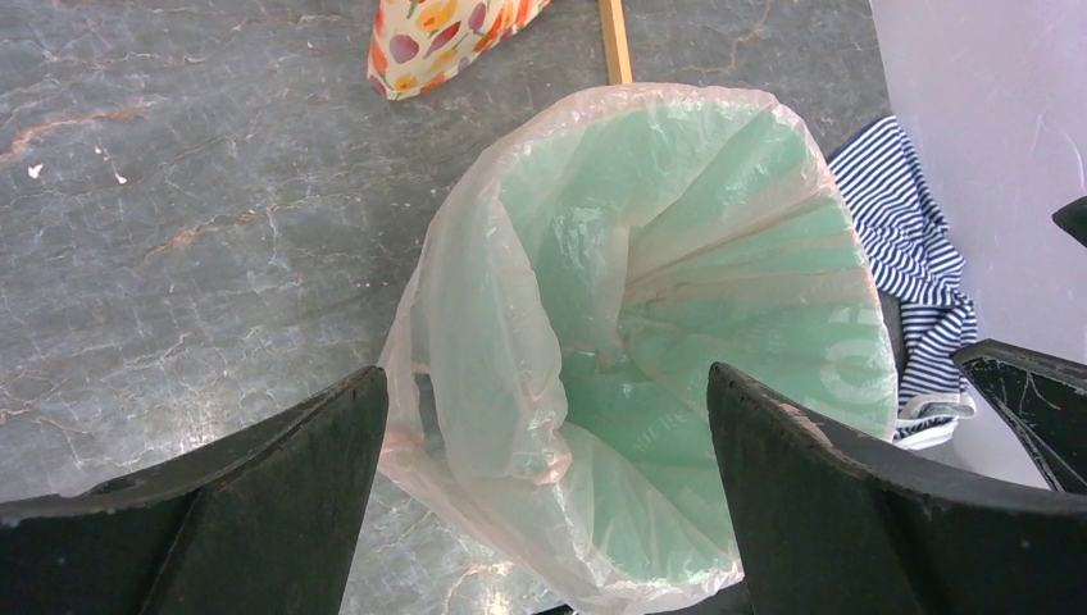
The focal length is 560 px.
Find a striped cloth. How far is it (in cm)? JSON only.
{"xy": [915, 259], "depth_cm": 69.8}
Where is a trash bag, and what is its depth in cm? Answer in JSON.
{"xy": [644, 253], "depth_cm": 40.6}
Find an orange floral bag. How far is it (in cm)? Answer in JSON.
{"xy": [432, 32], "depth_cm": 36.9}
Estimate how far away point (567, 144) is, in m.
0.238
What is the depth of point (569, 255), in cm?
36.8
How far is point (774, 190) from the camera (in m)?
0.316
